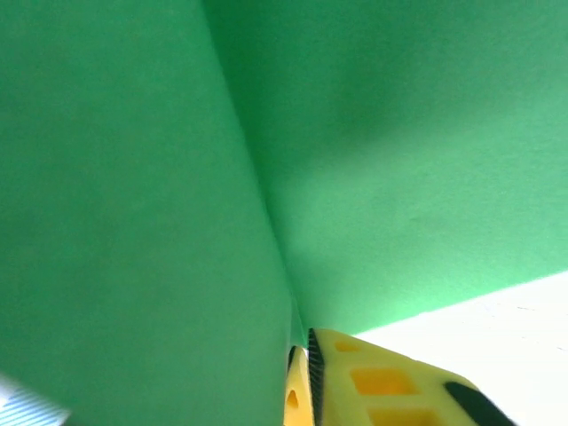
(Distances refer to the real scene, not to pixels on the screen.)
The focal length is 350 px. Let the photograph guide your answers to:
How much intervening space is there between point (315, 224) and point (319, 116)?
37 millimetres

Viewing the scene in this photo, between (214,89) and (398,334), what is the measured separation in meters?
0.174

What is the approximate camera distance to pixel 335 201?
0.385 feet

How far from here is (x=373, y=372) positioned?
0.071 m

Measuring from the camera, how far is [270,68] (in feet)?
0.330

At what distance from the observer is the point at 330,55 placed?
3.70 inches

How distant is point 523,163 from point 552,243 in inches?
1.18

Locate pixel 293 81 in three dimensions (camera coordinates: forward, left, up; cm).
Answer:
(10.1, -0.4, 3.9)

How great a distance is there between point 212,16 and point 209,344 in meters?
0.086

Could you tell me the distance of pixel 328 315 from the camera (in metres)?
0.142

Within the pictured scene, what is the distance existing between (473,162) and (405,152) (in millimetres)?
20

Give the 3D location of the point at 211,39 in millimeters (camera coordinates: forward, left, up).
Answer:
(99, 19, 50)

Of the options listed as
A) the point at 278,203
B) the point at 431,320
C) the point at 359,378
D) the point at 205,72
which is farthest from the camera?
the point at 431,320

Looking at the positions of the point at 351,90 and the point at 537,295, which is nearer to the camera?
the point at 351,90

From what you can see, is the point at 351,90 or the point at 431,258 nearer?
the point at 351,90

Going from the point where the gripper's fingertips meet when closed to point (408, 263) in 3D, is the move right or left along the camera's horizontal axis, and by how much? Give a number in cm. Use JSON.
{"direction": "right", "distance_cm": 4.5}

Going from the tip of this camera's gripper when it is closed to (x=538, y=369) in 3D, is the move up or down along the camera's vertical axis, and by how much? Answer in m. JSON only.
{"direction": "down", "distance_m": 0.039}

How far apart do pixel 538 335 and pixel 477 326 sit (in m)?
0.022

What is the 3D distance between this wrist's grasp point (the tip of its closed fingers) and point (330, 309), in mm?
51

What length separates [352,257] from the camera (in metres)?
0.127

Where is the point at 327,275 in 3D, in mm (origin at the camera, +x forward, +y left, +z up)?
(132, -18, -23)

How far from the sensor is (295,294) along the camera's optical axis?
13.7 cm

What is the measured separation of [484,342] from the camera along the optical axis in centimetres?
16.8

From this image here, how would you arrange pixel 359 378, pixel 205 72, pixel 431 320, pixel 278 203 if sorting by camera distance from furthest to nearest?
pixel 431 320 > pixel 278 203 > pixel 205 72 > pixel 359 378

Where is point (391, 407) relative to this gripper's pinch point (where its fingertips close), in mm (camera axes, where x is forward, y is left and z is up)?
(-35, -17, 3)

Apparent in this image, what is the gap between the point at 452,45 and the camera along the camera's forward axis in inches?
3.39

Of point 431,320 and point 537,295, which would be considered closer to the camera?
point 537,295
